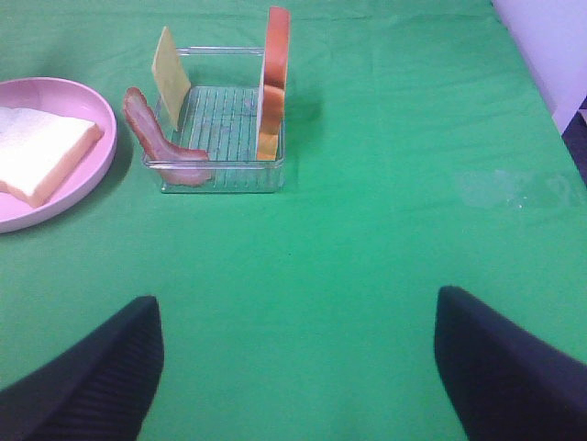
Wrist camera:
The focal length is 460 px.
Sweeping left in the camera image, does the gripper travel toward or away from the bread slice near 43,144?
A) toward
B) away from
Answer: A
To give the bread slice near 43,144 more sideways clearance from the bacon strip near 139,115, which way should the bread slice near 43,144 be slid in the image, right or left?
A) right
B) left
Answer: B
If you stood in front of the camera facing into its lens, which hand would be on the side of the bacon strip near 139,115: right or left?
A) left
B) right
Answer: B
